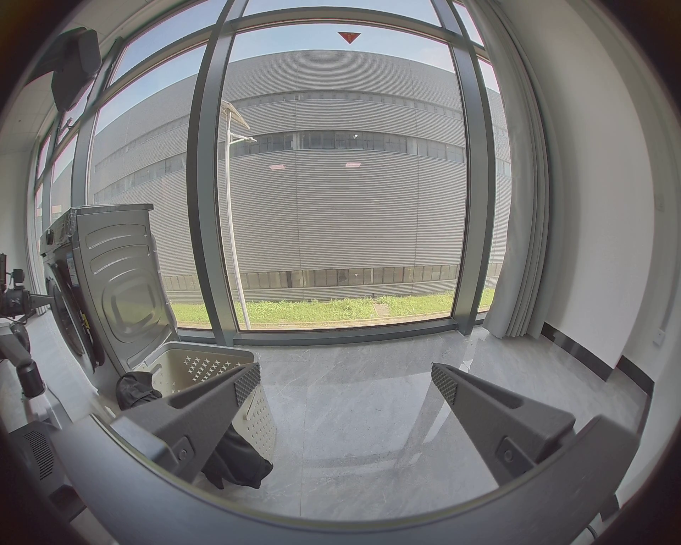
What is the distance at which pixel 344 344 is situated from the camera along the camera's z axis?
103.6 centimetres

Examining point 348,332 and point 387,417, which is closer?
point 387,417

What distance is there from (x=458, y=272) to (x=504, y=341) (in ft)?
1.810

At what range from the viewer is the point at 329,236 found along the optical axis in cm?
93.0

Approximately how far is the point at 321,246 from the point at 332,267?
12.9 centimetres

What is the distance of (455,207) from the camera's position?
945mm

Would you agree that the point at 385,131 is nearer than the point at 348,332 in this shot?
Yes

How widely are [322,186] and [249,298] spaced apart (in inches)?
28.94

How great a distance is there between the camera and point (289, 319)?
1051mm

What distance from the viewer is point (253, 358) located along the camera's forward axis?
0.450 metres

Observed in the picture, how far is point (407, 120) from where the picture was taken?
2.546ft

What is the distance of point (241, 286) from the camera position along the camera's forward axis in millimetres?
965

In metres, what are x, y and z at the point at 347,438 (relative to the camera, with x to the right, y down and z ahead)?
(0.024, 0.572, 0.503)

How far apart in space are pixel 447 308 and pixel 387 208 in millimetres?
796

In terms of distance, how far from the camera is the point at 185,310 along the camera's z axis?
3.178 ft

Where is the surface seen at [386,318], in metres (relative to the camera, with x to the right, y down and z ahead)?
(0.282, 0.287, 1.114)

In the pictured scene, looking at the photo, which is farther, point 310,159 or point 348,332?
point 348,332

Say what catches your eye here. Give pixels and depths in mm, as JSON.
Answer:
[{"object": "basket", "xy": [205, 368], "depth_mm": 480}]
